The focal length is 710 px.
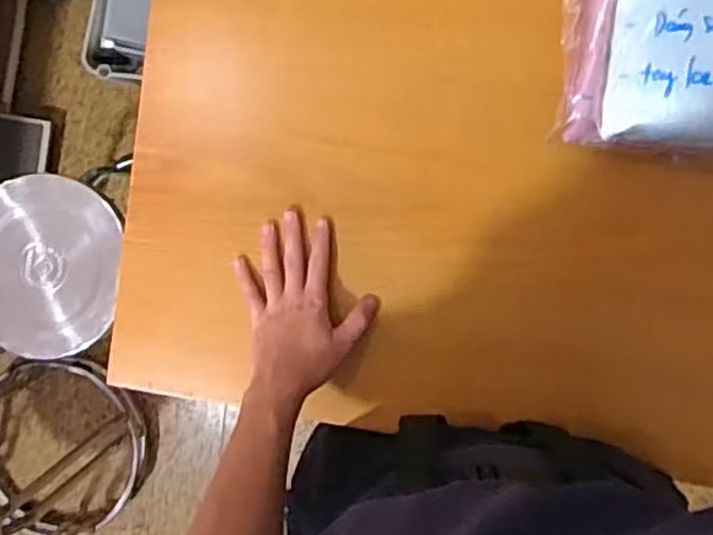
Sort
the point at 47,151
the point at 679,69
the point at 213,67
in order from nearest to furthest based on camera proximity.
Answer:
the point at 679,69 < the point at 213,67 < the point at 47,151

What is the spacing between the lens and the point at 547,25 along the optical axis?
690 mm

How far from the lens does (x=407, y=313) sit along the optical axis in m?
0.73

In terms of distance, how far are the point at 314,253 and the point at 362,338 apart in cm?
9.7

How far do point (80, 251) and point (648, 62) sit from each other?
2.656 ft

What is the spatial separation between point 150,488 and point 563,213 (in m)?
1.14

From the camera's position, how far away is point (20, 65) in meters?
1.46

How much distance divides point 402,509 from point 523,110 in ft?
1.37

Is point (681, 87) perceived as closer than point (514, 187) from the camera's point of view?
Yes

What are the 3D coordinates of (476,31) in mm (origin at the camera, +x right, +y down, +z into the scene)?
(120, -240, 701)

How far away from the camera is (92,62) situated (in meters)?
1.08

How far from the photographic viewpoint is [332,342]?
0.69 metres

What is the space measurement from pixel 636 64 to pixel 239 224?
402 millimetres

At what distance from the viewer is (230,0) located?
69.2 cm

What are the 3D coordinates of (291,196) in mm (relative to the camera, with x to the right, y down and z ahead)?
(-67, -77, 728)

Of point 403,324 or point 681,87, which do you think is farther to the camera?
point 403,324

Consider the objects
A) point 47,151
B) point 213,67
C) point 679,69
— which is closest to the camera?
point 679,69

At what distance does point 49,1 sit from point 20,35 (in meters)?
0.10

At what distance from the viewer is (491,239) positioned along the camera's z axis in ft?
2.40

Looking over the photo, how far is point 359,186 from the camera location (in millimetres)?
726

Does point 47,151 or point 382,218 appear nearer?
point 382,218

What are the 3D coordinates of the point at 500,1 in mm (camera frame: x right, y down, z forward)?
(145, -269, 695)

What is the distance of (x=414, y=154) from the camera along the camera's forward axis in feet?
2.37
